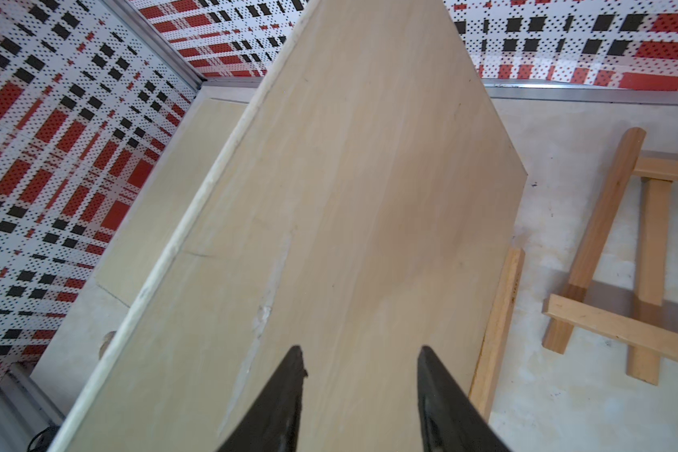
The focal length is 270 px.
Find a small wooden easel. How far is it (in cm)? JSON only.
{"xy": [655, 342], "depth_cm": 25.0}
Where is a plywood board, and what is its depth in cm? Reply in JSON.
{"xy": [341, 248], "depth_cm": 15.7}
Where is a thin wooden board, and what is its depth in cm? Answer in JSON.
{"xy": [139, 242], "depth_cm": 58.6}
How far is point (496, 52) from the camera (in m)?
0.464
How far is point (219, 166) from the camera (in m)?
0.114
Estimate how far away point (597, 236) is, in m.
0.314
